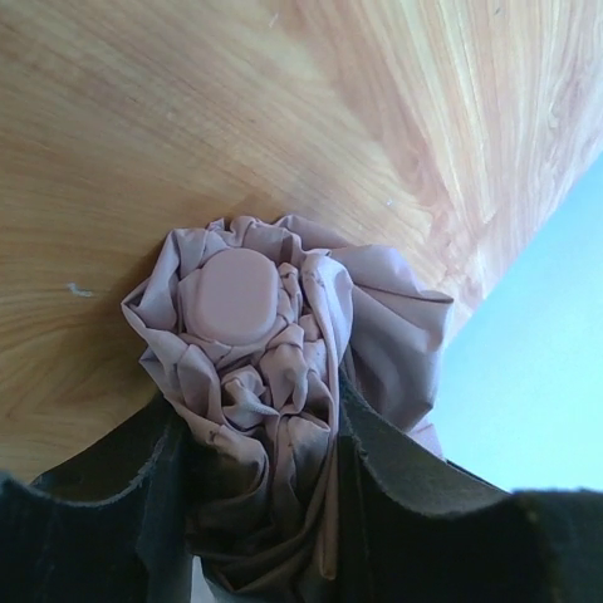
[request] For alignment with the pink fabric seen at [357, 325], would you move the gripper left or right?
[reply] Right.
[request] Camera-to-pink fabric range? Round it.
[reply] 13 cm.
